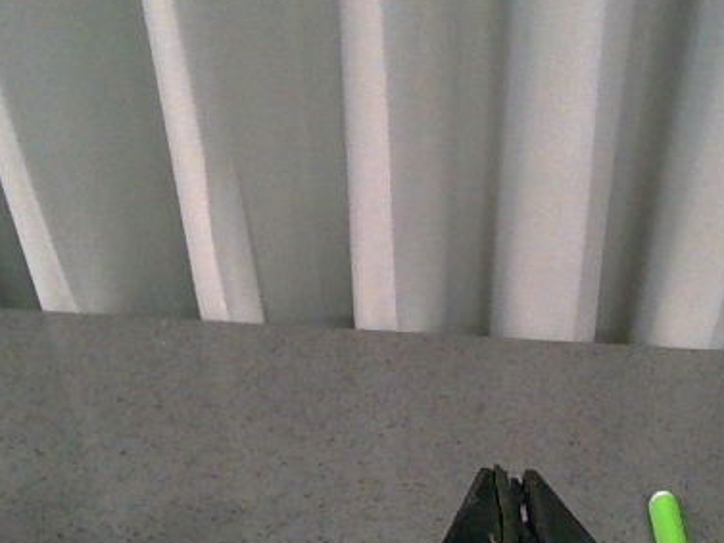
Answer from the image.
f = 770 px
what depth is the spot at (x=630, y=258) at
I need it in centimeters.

57 cm

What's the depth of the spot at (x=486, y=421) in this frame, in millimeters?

489 mm

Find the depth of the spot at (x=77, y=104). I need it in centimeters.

55 cm

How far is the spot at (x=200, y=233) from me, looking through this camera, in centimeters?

57 cm

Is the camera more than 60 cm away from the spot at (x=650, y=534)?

No

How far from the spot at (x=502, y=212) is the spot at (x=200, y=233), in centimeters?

22 cm

